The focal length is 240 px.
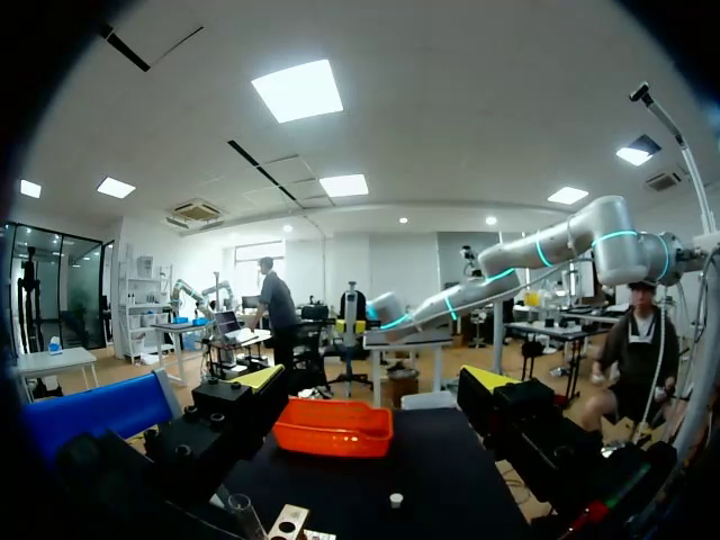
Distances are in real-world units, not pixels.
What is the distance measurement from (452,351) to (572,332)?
284.0cm

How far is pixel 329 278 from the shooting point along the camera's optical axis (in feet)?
17.390

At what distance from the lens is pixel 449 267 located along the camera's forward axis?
17.665ft

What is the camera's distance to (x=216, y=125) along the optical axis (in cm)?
145.6

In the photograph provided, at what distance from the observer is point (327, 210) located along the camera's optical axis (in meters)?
3.871

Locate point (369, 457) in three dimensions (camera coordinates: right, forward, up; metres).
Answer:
(-0.004, 0.438, -0.401)

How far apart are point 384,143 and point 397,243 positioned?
3.274 m

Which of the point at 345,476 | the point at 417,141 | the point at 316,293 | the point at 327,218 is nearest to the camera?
the point at 345,476

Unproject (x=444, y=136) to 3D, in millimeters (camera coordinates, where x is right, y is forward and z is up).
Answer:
(748, 2029, 1475)

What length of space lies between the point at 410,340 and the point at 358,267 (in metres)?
3.580

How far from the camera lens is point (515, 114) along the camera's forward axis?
1.467 metres

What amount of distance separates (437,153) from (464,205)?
63.30 inches

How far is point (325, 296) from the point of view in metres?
5.258

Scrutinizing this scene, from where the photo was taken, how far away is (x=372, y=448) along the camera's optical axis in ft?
1.425

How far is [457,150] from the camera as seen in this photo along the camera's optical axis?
7.406 ft

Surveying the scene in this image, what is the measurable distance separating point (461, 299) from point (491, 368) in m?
2.982

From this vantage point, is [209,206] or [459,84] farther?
[209,206]

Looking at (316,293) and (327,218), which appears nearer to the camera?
(327,218)

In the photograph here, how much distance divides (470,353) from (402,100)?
3957 millimetres

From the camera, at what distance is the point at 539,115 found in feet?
4.506

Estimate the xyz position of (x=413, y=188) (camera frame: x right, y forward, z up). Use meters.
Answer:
(0.626, 3.340, 1.388)

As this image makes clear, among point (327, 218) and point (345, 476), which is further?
point (327, 218)

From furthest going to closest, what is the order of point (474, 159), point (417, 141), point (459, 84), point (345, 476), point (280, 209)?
point (280, 209) → point (474, 159) → point (417, 141) → point (459, 84) → point (345, 476)
